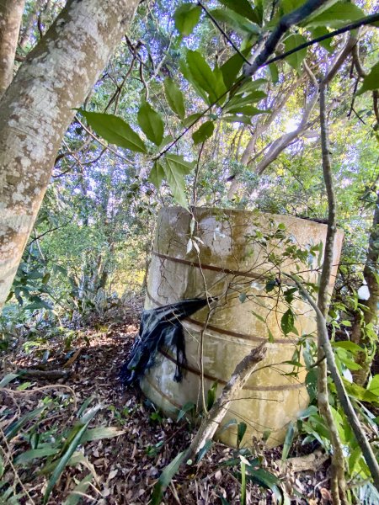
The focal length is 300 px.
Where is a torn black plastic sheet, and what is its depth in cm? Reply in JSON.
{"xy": [160, 337], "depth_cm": 211.6}
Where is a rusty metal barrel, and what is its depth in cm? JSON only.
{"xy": [237, 311], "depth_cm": 187.8}
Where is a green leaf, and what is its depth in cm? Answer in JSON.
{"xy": [63, 462], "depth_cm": 137.0}
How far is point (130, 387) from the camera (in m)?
2.298
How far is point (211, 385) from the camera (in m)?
1.954
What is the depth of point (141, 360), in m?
2.248
